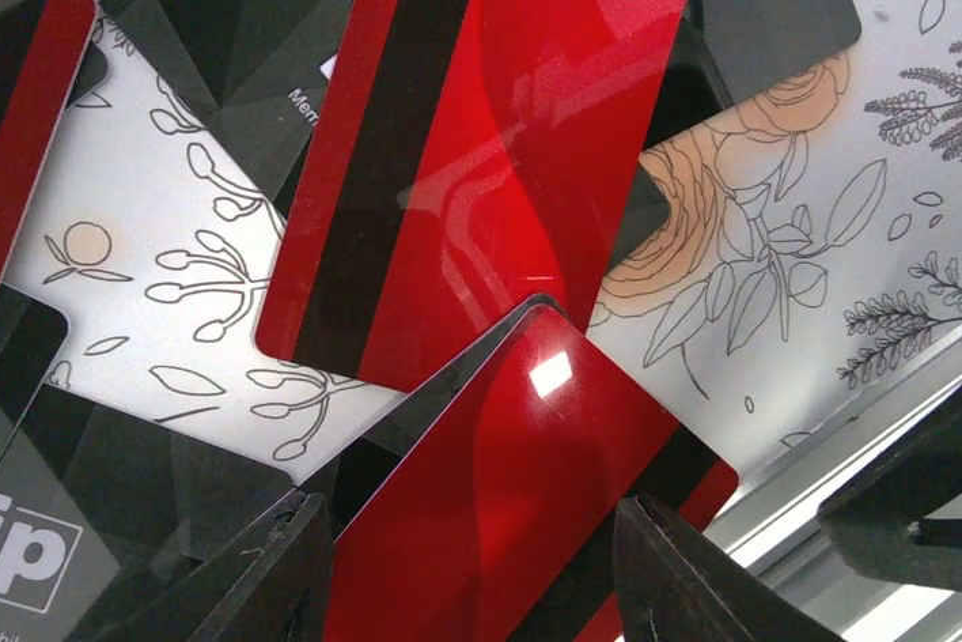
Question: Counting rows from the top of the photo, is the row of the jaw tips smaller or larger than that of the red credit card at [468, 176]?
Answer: larger

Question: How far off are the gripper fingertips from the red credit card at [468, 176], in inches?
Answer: about 2.3 in

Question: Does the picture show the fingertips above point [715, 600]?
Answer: yes

